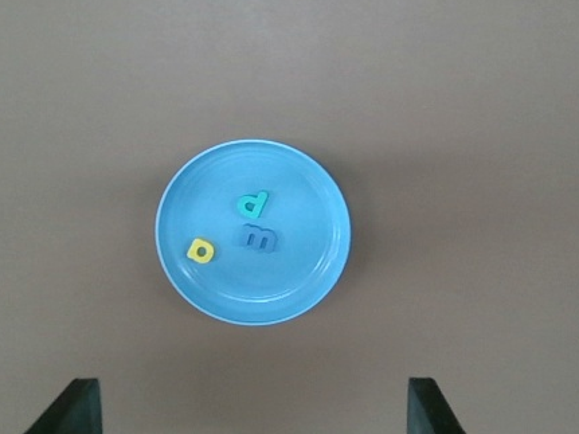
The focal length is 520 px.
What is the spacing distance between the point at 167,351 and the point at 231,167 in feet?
0.734

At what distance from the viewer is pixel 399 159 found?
538mm

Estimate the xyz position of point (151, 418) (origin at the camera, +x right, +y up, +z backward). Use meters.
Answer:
(-0.160, -0.233, -0.611)

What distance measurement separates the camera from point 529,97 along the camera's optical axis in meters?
0.525

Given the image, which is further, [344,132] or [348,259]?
[348,259]

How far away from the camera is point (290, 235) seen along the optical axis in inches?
21.67

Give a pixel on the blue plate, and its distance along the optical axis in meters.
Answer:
[313,188], 0.534 meters

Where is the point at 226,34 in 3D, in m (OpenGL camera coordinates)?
(-0.062, 0.179, -0.502)

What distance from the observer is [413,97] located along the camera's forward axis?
522 mm

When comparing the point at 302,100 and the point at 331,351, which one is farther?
the point at 331,351

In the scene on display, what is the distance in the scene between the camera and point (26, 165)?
0.530 m

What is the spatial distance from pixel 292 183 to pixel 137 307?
0.219 metres

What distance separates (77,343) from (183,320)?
122 mm

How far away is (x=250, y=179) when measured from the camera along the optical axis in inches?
21.01

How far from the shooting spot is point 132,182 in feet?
1.764

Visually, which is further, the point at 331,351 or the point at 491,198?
the point at 331,351

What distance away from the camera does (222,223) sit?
545mm

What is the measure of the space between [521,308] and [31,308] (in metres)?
0.543
